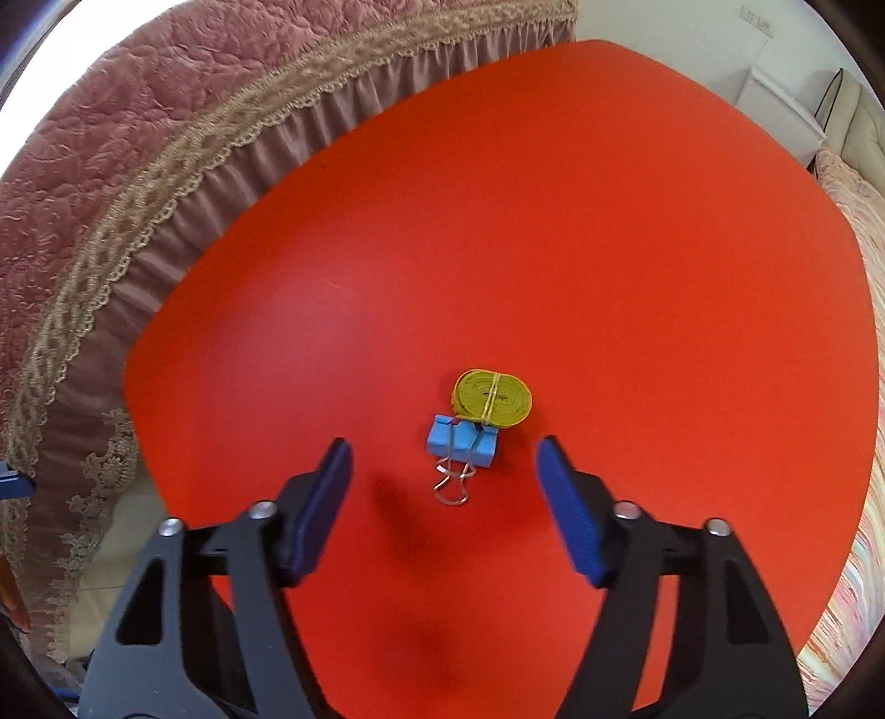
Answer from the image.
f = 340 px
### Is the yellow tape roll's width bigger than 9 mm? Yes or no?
yes

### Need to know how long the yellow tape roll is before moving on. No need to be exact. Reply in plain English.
About 29 mm, I think.

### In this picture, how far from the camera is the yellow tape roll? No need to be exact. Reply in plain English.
It's roughly 121 mm from the lens.

